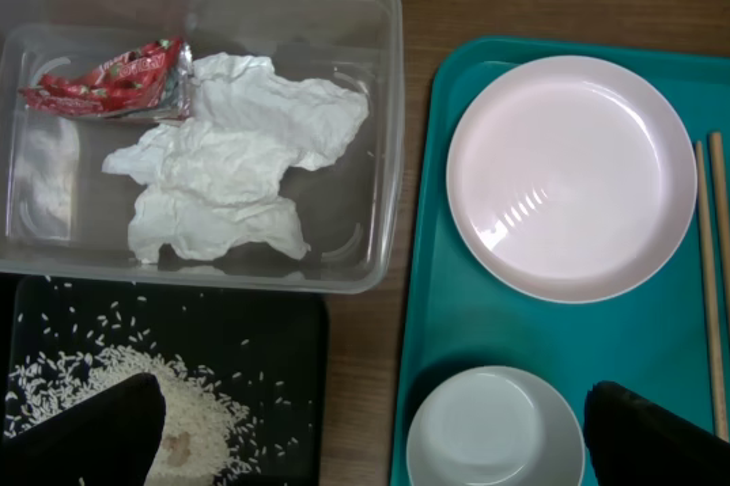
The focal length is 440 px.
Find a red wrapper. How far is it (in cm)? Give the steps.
Location: (132, 90)
Opposite edges: (23, 88), (187, 78)
Apparent size = sqrt((187 - 23)^2 + (88 - 78)^2) = 164 px
Actual size ≈ 12.7 cm
Depth = focal length * actual size / apparent size = 440 * 12.7 / 164 = 34.1 cm
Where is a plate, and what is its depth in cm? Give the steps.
Location: (572, 159)
Opposite edges: (447, 179), (695, 179)
Apparent size = 695 - 447 = 248 px
Actual size ≈ 18.7 cm
Depth = focal length * actual size / apparent size = 440 * 18.7 / 248 = 33.2 cm
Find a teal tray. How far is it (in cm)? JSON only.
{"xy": [630, 341], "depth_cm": 34.6}
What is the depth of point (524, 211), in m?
0.347
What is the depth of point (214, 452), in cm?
34.3
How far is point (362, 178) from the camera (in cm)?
35.0
